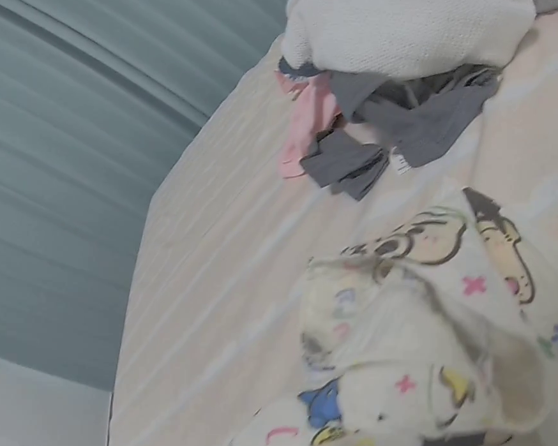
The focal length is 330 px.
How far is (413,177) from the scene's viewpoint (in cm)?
20.5

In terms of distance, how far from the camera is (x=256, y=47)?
118.6 centimetres

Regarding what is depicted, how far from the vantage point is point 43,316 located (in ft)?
4.897

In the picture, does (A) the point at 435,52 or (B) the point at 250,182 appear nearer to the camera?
(A) the point at 435,52

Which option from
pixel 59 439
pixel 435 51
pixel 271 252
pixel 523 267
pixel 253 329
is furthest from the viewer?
pixel 59 439

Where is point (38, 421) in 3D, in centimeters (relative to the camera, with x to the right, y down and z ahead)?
(-135.5, 94.0, 138.3)

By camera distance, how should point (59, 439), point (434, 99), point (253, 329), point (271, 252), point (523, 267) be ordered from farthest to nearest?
point (59, 439)
point (271, 252)
point (253, 329)
point (434, 99)
point (523, 267)

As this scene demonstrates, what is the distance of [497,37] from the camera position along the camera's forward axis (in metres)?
0.178

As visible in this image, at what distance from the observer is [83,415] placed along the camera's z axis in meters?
1.580

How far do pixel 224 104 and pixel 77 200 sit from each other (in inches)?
30.82

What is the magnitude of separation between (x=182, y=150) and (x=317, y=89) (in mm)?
1106

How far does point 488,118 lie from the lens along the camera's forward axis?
18.0cm

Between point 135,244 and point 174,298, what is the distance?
1.147m

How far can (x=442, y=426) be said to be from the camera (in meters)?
0.093

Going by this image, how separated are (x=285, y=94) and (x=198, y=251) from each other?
0.280m

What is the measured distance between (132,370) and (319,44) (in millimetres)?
501

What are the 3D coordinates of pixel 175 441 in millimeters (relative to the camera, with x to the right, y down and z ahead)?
(-107, 198, 264)

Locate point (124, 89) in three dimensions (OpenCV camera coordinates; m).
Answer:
(-0.544, -0.488, 1.153)

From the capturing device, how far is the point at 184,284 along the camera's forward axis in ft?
1.439

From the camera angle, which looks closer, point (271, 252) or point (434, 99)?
point (434, 99)

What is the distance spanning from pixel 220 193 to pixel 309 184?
0.239m

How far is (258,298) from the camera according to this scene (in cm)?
27.0

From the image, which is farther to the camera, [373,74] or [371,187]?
[371,187]
